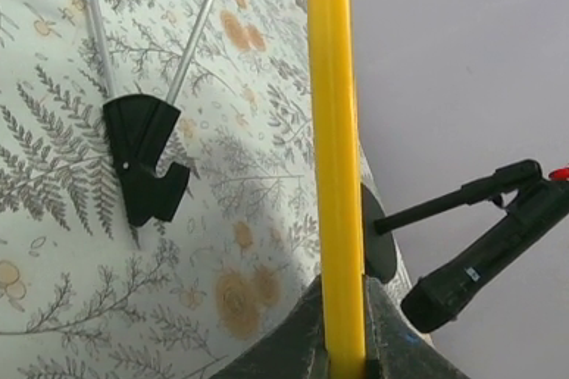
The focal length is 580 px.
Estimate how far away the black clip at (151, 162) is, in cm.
31.7
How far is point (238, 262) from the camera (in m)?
0.383
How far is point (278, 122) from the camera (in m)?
0.522
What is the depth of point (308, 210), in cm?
51.1
